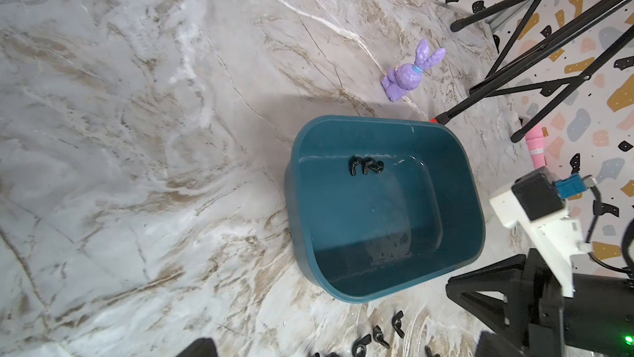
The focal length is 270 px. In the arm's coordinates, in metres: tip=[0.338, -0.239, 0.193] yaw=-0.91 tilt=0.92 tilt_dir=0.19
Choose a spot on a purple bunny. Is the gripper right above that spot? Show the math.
Purple bunny: pixel (401, 80)
Where the gripper would land: (244, 316)
Gap right in the picture ≈ 0.161 m
Gap up in the picture ≈ 0.270 m
Picture right, in the arm's axes = (cos(yaw), sin(yaw)) = (cos(-0.91), sin(-0.91)) = (0.614, -0.790)
Picture up, in the arm's axes = (-sin(yaw), cos(yaw)) = (0.790, 0.614)
Move = gap right × picture right + gap up × picture up = 0.161 × (0.614, -0.790) + 0.270 × (0.790, 0.614) = (0.312, 0.039) m
Goal = tip + move = (0.338, -0.239) + (0.312, 0.039) = (0.650, -0.200) m
Length of the move = √(0.312² + 0.039²) = 0.314 m
Lined up (within 0.02 m)? 0.314 ≥ 0.02, so no
